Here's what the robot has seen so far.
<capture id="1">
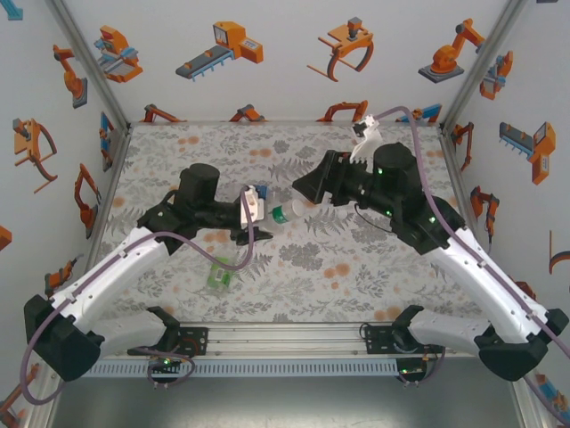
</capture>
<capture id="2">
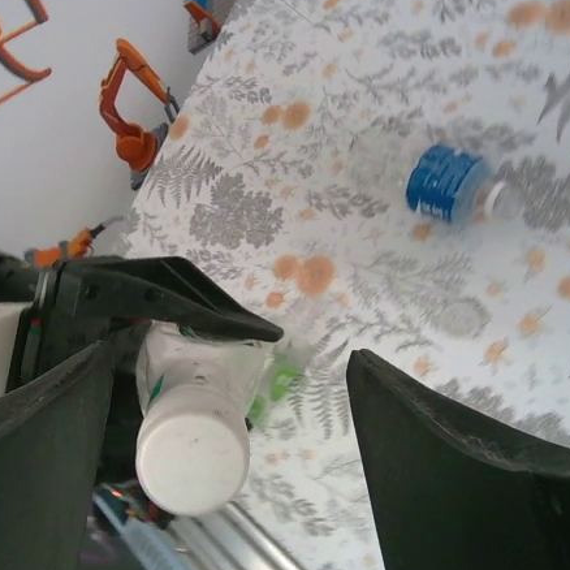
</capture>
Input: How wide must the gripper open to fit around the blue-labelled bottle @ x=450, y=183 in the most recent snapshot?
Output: 2.4 inches.
